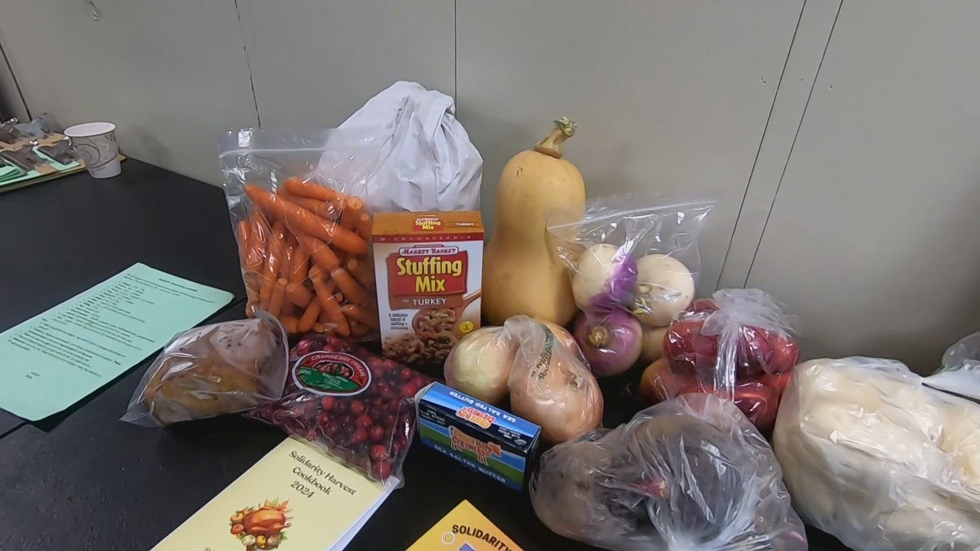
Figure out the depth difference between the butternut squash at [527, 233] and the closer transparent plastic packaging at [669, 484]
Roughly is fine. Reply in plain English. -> The gap is 24 cm.
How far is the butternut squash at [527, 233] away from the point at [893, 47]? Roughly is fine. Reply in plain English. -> ~43 cm
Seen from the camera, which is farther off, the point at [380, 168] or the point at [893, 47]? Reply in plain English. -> The farther one is the point at [380, 168].
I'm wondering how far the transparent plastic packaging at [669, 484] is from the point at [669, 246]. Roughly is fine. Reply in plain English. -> I'd say 32 cm.
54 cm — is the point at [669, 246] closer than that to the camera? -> No
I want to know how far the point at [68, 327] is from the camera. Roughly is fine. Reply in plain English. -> I'd say 96 cm.
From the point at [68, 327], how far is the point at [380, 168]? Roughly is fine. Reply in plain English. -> I get 48 cm.
